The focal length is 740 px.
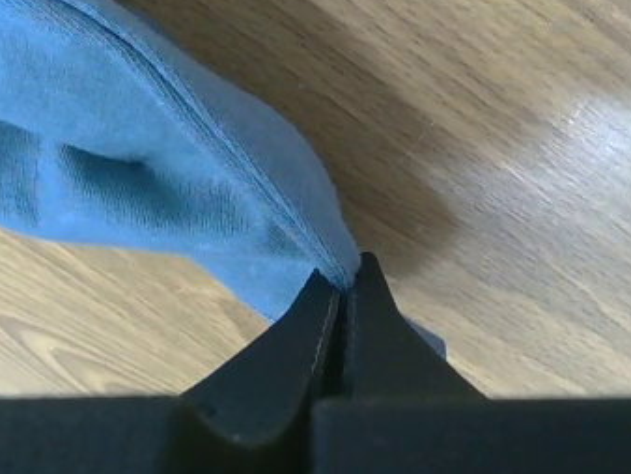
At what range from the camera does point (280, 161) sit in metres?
0.142

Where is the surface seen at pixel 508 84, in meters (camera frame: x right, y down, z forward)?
(0.039, -0.030, 0.143)

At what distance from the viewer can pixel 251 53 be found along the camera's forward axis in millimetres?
157

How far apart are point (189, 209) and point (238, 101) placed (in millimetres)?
30

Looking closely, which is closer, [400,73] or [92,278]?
[400,73]

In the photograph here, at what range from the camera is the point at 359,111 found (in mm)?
158

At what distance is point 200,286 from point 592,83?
120 mm

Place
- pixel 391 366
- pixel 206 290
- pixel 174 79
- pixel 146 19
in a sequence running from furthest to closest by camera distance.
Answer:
pixel 206 290 > pixel 146 19 > pixel 174 79 > pixel 391 366

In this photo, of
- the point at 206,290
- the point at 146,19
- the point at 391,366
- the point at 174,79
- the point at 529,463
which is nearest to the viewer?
the point at 529,463

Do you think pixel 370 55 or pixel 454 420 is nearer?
pixel 454 420

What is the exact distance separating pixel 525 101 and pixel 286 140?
49 millimetres

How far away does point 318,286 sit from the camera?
12.7 cm

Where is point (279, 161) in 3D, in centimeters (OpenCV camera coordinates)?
(-0.7, -1.5, 14.2)

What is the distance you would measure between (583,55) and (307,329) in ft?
0.248

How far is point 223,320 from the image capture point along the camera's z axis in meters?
0.215

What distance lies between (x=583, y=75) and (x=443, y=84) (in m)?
0.028

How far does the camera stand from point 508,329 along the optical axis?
0.603 ft

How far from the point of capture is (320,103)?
0.523 ft

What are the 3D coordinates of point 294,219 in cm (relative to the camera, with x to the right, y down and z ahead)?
(-0.4, -0.3, 13.8)

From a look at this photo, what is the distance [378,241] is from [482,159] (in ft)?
0.118

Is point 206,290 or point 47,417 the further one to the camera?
point 206,290

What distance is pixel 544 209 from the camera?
0.158 metres

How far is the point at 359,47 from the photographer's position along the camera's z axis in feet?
0.486
